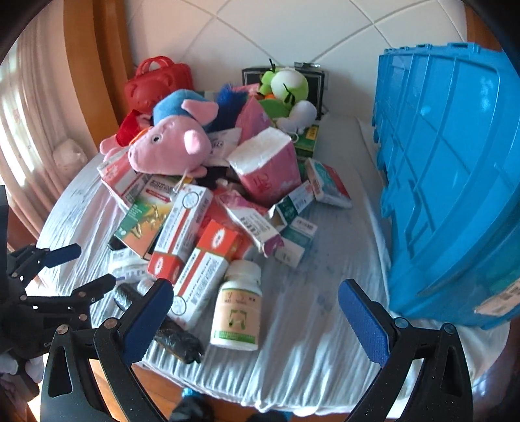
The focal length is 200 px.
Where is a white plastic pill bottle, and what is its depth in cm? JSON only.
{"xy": [235, 328], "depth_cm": 16.9}
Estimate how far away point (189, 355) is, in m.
0.168
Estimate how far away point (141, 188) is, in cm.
28.4
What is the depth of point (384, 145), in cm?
24.5
